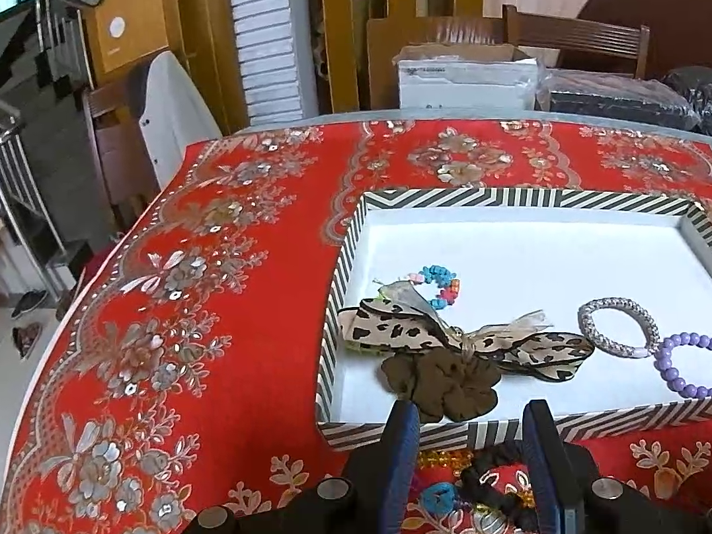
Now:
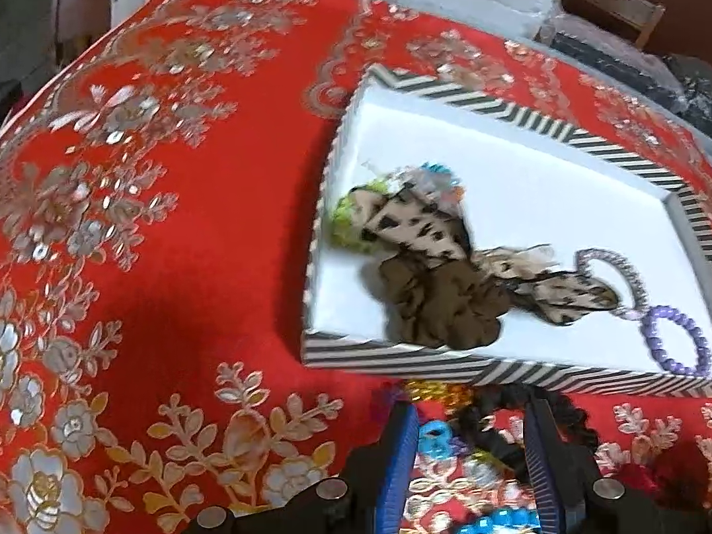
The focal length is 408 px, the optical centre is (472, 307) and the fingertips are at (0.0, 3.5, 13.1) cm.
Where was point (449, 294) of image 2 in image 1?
[434, 377]
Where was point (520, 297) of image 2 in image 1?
[510, 365]
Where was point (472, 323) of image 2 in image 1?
[463, 398]
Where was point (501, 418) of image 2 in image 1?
[506, 473]
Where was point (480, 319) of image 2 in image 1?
[473, 393]
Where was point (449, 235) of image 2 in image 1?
[423, 329]
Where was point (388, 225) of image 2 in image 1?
[361, 335]
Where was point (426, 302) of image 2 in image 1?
[415, 388]
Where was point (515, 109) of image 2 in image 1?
[500, 192]
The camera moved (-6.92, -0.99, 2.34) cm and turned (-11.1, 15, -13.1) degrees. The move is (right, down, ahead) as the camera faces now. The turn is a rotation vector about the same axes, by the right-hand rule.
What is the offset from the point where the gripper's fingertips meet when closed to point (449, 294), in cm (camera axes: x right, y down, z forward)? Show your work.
Match in image 1: (434, 377)
Lens distortion: small
Without the rotation = (434, 377) rotated by (11.1, -15, 13.1) degrees = (316, 276)
Parallax in x = 316 - 449 = -133 px
Pixels from centre = 316 - 472 = -156 px
Depth = (focal length * move right - pixels from centre * move ahead) / parallax = (408 * (-6.92) - (-156) * 2.34) / (-133) = (-2823.36 - (-365.04)) / (-133) = -2458.32 / (-133) = 18.5 cm
Right of the camera = (x - centre x) * depth / focal length = (449 - 472) * 18.5 / 408 = -1.0 cm
Down from the camera = (y - centre y) * depth / focal length = (294 - 307) * 18.5 / 408 = -0.6 cm
Offset = (right, down, depth) - fingertips = (-1.0, -0.6, 18.5) - (0.0, 3.5, 13.1) = (-1.0, -4.1, 5.4) cm
Would the fingertips close on that exact spot? no
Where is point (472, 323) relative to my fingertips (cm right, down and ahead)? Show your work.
Match in image 1: (463, 398)
Lens distortion: small
Without the rotation = (463, 398) rotated by (11.1, -15, 13.1) degrees = (343, 303)
Parallax in x = 343 - 472 = -129 px
Pixels from centre = 343 - 472 = -129 px
Depth = (focal length * move right - pixels from centre * move ahead) / parallax = (408 * (-6.92) - (-129) * 2.34) / (-129) = (-2823.36 - (-301.86)) / (-129) = -2521.5 / (-129) = 19.5 cm
Right of the camera = (x - centre x) * depth / focal length = (472 - 472) * 19.5 / 408 = 0.0 cm
Down from the camera = (y - centre y) * depth / focal length = (323 - 307) * 19.5 / 408 = 0.8 cm
Offset = (right, down, depth) - fingertips = (0.0, 0.8, 19.5) - (0.0, 3.5, 13.1) = (0.0, -2.7, 6.4) cm
Would the fingertips close on that exact spot? no
